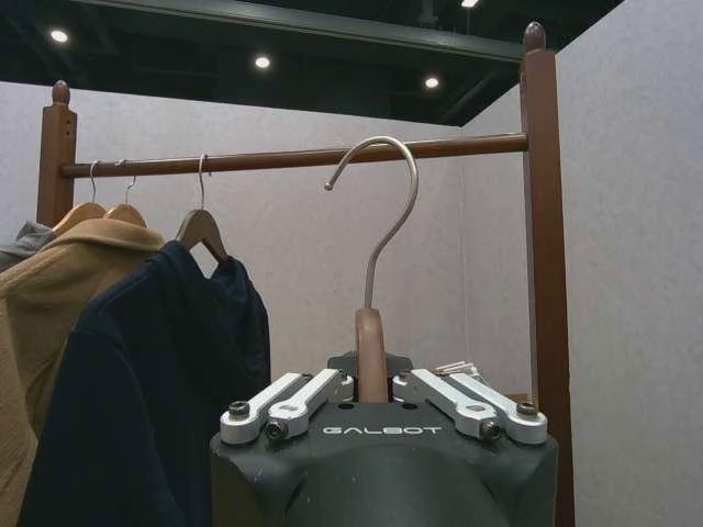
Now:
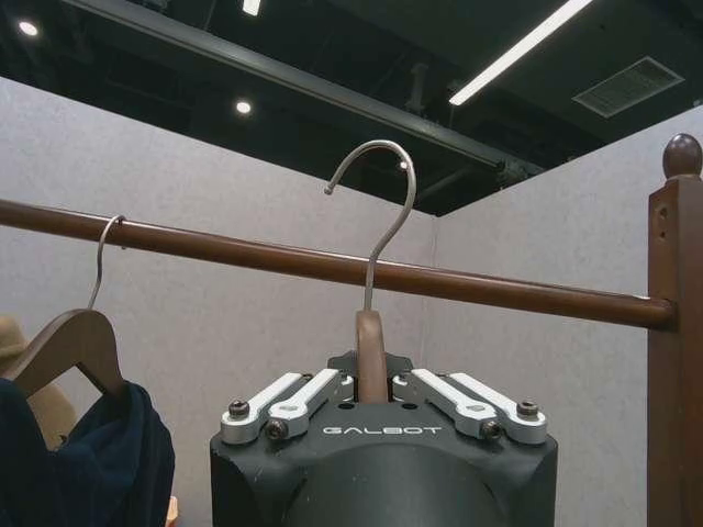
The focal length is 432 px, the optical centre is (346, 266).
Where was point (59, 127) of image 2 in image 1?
[117, 120]
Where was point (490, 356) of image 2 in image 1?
[522, 242]
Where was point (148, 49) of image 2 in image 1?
[164, 27]
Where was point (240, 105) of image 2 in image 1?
[258, 61]
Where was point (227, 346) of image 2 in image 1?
[293, 277]
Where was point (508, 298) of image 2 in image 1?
[434, 152]
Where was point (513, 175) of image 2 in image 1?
hidden
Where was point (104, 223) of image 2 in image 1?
[198, 161]
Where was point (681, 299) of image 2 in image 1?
[537, 130]
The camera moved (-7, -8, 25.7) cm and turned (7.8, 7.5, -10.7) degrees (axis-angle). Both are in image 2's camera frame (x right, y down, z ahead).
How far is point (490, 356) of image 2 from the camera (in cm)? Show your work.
Match in image 1: (522, 242)
Lens distortion: small
Without the rotation = (522, 242) rotated by (-7.8, -7.5, 10.7) degrees = (456, 327)
Shift in x = 456 - 490 = -34 px
Pixels from centre = 456 - 346 = 110 px
Depth = (focal length · move right - pixels from centre · move ahead) / shift = (432 · (-7) - 110 · 25.7) / (-34) = (-3024 - 2827) / (-34) = -5851 / (-34) = 172.1 cm
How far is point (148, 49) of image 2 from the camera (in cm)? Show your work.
Match in image 1: (164, 27)
Lens distortion: small
Without the rotation = (164, 27) rotated by (-7.8, -7.5, 10.7) degrees = (152, 54)
Shift in y = 54 - 49 = 5 px, too small to triangulate
Depth ≈ 421.2 cm
